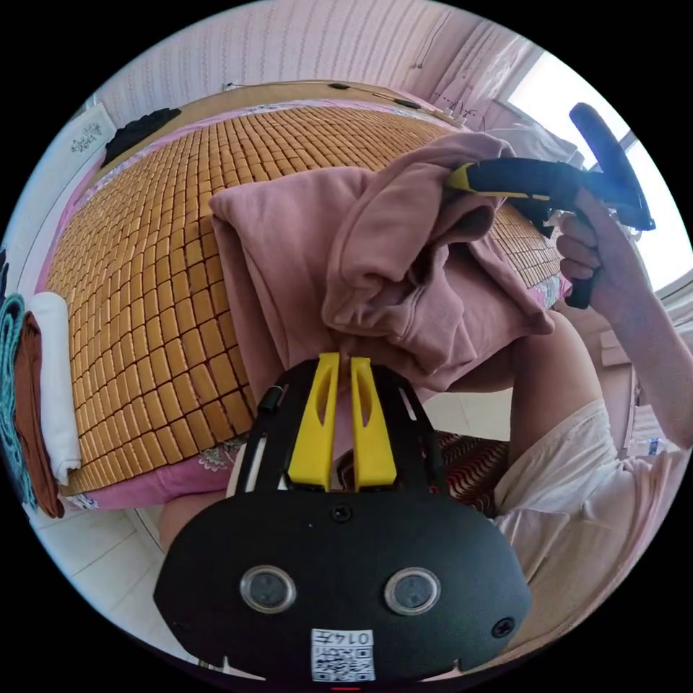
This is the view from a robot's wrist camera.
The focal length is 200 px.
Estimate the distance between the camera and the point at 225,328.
19.9 cm
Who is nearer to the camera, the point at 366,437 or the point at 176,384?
The point at 366,437
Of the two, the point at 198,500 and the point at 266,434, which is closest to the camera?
The point at 266,434
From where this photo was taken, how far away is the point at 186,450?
16.6 cm
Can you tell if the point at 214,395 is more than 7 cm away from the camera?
Yep
